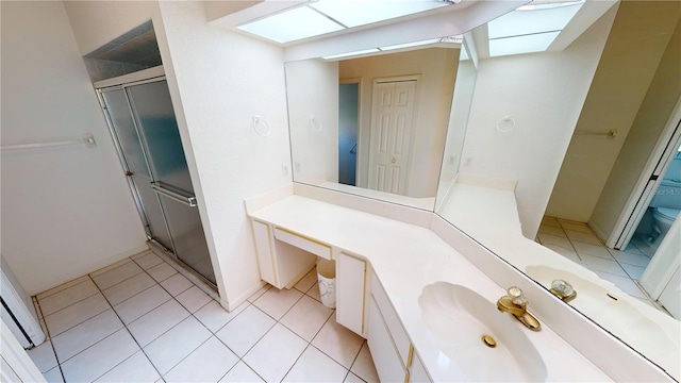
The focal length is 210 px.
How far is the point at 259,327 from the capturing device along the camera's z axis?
1569 mm

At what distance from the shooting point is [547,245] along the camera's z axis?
0.86m

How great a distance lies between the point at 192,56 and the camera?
1182mm

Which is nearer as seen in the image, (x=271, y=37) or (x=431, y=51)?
(x=431, y=51)

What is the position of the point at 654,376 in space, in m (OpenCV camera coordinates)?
(0.81, 0.47, 0.54)

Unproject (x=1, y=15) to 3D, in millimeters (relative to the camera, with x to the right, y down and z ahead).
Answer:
(-2444, -1270, 1514)

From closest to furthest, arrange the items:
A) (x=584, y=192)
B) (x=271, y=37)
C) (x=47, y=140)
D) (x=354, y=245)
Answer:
(x=584, y=192), (x=354, y=245), (x=271, y=37), (x=47, y=140)

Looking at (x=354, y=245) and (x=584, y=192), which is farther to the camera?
(x=354, y=245)

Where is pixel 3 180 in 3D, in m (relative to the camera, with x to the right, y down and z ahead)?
(-2.61, -0.09, 1.63)

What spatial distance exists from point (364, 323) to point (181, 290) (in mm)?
1692

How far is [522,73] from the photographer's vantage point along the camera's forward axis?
112 cm

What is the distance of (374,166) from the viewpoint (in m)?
1.67

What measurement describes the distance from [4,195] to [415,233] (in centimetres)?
315

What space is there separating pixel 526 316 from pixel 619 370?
0.70ft

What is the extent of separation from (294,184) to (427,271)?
1405mm

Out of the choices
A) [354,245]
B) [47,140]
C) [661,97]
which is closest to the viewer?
[661,97]

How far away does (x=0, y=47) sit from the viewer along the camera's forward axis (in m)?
1.53

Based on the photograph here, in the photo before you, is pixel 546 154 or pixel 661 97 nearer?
pixel 661 97

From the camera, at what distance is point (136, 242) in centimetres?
239

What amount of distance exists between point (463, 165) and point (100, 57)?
3352 millimetres

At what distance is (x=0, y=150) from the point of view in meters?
1.59

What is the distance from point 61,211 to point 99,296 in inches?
33.5

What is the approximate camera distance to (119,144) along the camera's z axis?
212 centimetres
